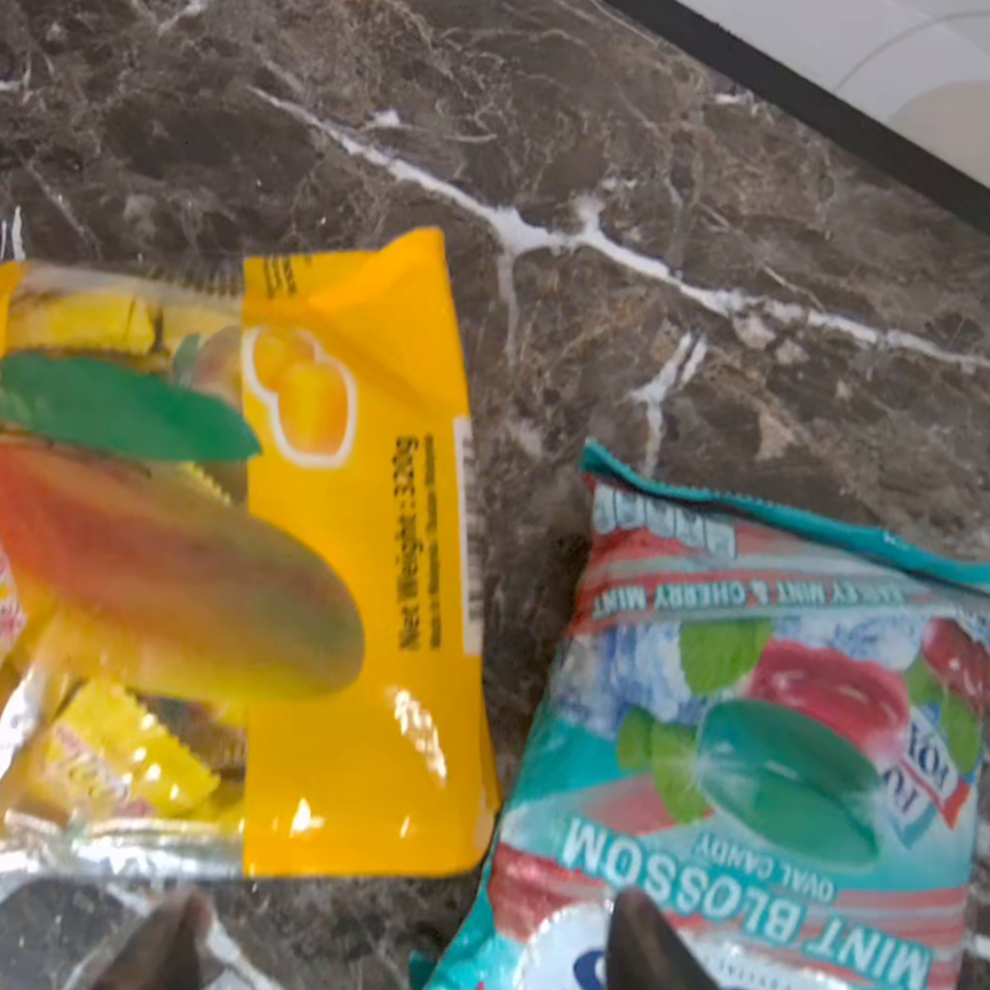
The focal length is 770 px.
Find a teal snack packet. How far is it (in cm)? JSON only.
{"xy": [749, 773], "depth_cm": 18.6}
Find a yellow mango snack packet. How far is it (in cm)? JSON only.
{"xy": [168, 654], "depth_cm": 15.1}
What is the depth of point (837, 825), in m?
0.19
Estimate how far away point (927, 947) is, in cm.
18.9
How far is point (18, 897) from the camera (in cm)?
20.4
